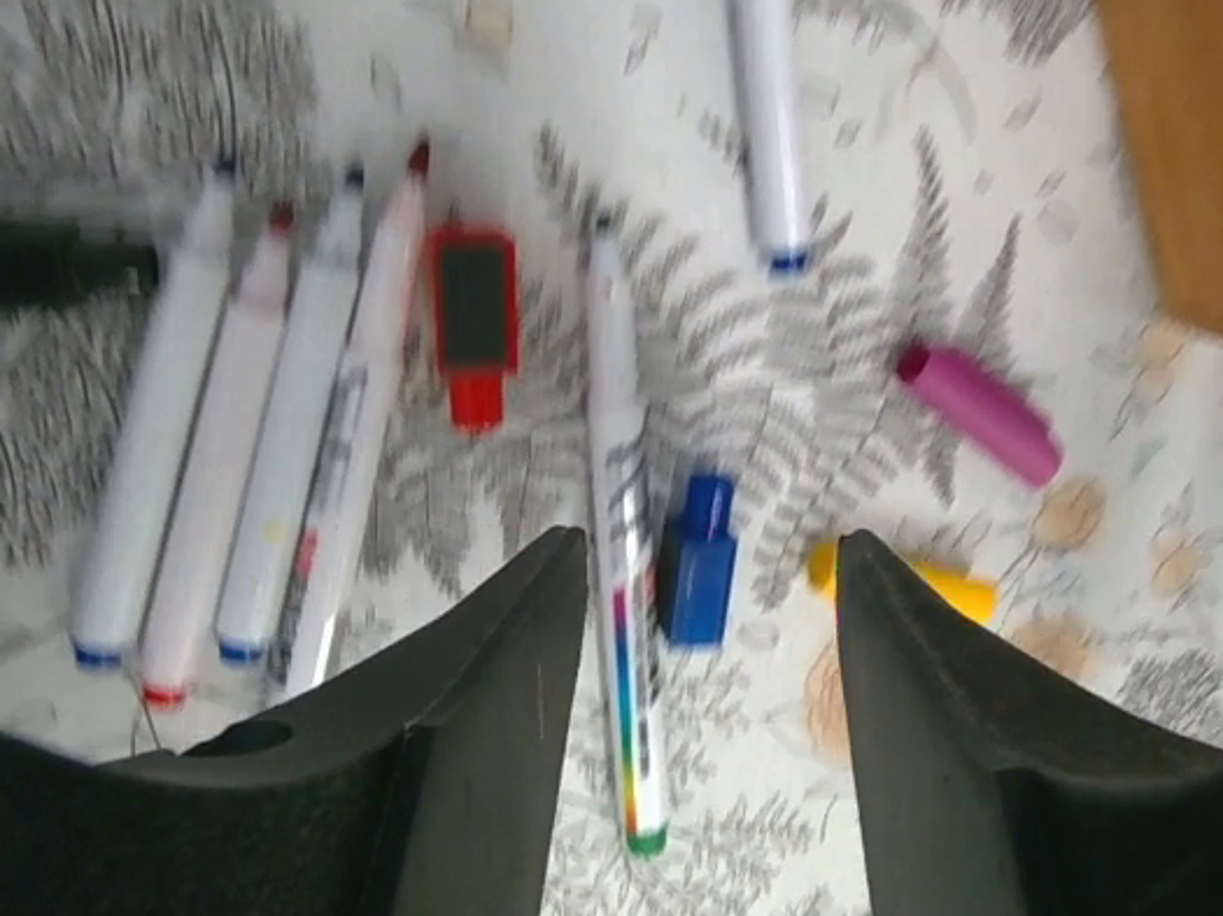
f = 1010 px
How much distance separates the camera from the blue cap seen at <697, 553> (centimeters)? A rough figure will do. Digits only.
19

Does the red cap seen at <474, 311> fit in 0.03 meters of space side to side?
yes

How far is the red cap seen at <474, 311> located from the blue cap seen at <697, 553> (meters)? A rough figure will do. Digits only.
0.06

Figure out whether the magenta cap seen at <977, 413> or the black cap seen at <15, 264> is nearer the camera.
black cap

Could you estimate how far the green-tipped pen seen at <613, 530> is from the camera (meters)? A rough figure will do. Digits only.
0.19

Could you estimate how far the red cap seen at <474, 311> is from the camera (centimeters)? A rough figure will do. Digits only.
16

